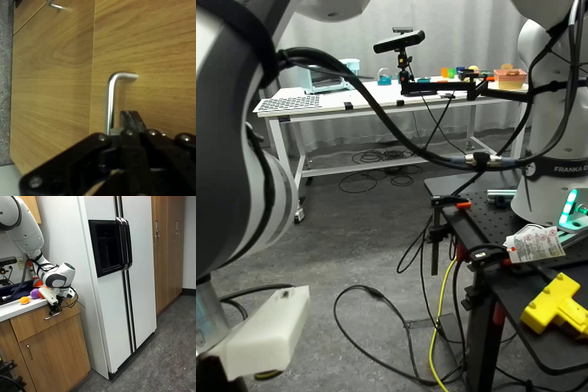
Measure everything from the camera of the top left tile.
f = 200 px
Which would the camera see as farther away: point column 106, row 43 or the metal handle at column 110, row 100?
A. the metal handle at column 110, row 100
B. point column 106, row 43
B
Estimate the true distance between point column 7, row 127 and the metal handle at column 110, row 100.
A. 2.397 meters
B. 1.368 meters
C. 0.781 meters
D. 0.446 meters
C
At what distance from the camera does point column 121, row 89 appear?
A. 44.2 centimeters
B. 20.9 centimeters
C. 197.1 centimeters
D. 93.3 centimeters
B
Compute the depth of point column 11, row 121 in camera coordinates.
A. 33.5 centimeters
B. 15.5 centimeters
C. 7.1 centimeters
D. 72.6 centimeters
D
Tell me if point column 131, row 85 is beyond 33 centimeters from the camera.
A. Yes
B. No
B
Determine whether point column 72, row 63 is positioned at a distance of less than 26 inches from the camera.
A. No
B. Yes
B
